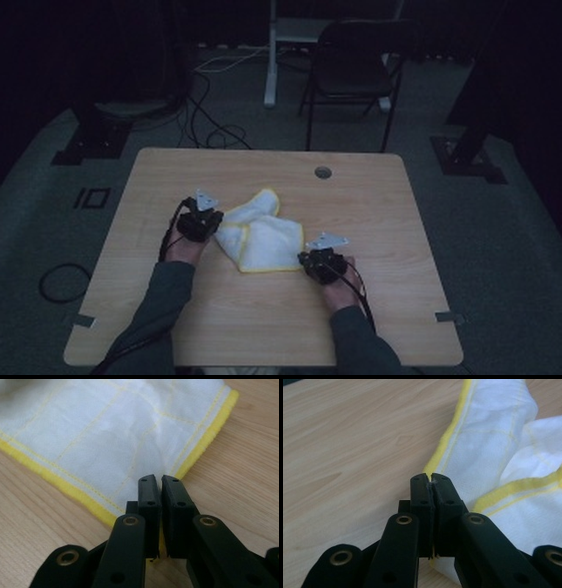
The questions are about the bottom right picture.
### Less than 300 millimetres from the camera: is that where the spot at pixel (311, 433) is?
Yep

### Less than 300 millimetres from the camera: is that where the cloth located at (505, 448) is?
Yep

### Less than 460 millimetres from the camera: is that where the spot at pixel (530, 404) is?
Yep

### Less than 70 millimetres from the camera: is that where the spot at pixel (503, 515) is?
Nope

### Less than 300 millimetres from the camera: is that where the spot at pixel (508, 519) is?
Yep

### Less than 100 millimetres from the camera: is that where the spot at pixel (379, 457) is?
Nope

